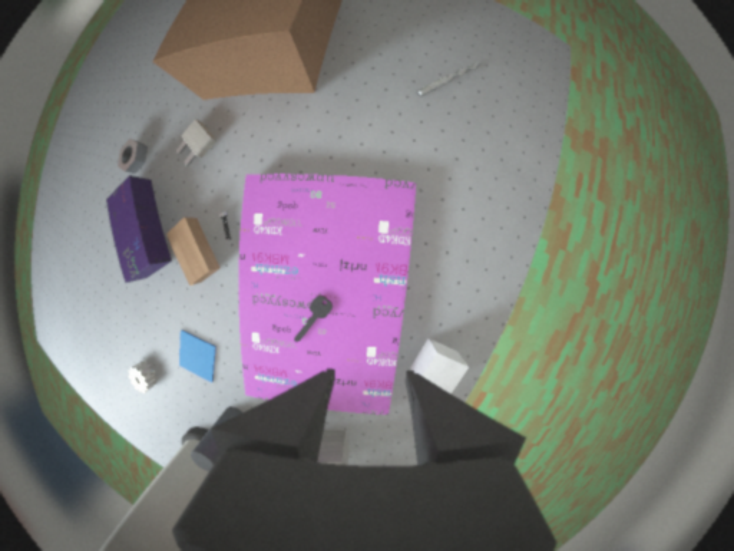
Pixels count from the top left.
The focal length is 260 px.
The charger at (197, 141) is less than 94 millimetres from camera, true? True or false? False
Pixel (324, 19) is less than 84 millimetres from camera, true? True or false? False
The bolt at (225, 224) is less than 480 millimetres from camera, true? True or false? True
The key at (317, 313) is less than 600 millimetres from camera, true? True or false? True
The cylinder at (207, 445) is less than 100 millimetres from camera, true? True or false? False
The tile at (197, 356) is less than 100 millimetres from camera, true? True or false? False
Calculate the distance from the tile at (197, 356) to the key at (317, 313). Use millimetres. 169 millimetres
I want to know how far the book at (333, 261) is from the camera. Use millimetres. 224 millimetres
